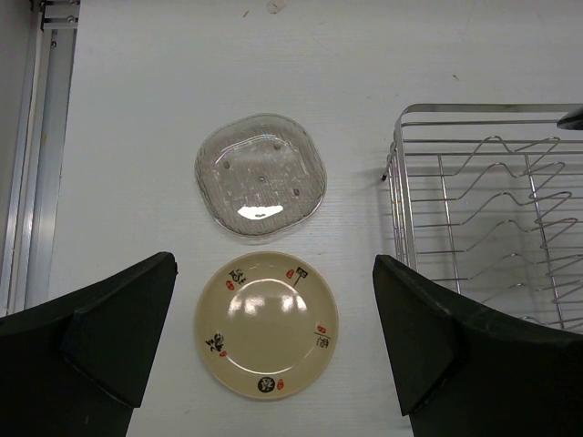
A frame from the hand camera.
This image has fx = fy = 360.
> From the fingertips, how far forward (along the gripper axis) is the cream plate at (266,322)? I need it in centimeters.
That'd be 8 cm.
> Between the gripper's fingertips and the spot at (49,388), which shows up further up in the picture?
The gripper's fingertips are further up in the picture.
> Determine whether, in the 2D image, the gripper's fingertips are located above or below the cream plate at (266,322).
The gripper's fingertips appear above the cream plate at (266,322) in the 2D image.
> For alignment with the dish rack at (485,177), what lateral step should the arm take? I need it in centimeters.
Something like 26 cm to the right.
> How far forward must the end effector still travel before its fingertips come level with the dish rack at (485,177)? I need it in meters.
It's 0.25 m.
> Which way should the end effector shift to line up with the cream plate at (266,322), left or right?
Going by the photo, left.
